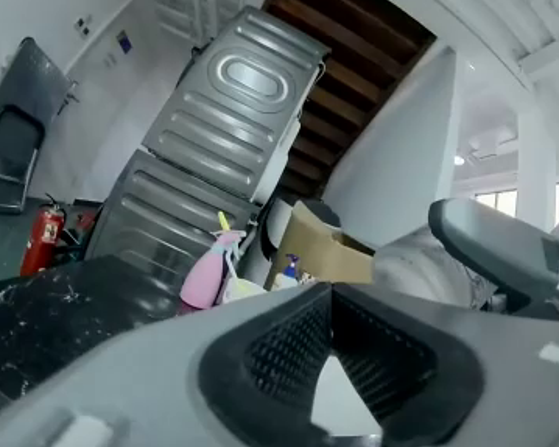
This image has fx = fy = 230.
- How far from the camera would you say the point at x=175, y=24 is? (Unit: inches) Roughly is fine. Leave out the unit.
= 81
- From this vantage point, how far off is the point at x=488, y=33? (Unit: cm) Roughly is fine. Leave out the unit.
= 92
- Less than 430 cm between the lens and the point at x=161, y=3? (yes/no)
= Yes.
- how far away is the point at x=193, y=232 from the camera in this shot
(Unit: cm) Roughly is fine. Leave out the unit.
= 90
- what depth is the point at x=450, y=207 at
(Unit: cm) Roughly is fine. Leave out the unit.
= 9
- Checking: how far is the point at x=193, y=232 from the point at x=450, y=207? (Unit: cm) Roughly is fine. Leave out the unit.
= 90
